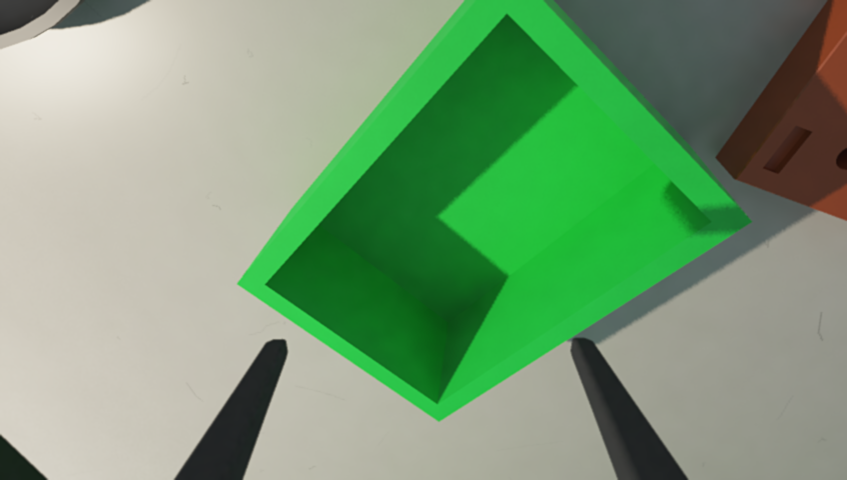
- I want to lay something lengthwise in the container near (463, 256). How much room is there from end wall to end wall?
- 13.1 centimeters
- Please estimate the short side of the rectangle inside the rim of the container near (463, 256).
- 9.1 centimeters
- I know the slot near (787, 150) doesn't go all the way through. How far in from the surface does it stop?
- 0.4 centimeters
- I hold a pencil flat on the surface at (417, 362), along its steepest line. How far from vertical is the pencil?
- 0°
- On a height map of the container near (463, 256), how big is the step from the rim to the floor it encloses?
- 5.3 centimeters
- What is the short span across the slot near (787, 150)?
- 0.7 centimeters
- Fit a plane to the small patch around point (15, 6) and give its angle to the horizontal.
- 36°
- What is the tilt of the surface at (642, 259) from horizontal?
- 90°
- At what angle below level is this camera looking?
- 57°
